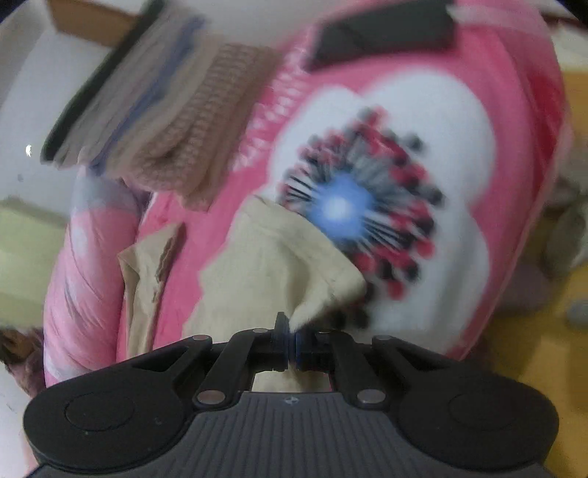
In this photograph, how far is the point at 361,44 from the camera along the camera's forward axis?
17.5 centimetres

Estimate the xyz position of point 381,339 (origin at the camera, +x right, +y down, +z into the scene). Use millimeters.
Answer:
(31, 30, 88)

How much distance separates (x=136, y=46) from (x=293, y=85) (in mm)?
184

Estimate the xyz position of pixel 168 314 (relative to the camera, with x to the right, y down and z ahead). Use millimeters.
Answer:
(-183, 94, 377)

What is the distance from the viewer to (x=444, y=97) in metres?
0.123

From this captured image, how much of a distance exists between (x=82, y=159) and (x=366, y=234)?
0.290m

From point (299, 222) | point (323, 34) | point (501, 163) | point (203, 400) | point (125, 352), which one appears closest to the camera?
point (203, 400)

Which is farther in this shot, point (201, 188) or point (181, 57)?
point (201, 188)

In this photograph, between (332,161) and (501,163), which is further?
(332,161)

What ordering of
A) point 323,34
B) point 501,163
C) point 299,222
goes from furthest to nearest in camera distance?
point 323,34, point 299,222, point 501,163

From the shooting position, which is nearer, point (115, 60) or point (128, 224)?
point (115, 60)

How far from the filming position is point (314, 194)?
179 mm

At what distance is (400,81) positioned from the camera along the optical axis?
0.144 m

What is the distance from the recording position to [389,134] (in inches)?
5.70

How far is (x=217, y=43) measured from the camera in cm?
25.1

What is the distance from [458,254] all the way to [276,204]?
12.9 centimetres

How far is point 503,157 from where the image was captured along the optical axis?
112 mm

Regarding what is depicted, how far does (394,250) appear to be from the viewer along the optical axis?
0.439 feet

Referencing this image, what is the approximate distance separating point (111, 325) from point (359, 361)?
2.804ft

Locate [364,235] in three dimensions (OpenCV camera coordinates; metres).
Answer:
(0.040, -0.009, 0.145)

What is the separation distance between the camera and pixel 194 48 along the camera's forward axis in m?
0.241

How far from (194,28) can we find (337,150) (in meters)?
0.245

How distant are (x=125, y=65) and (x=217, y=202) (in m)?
0.202
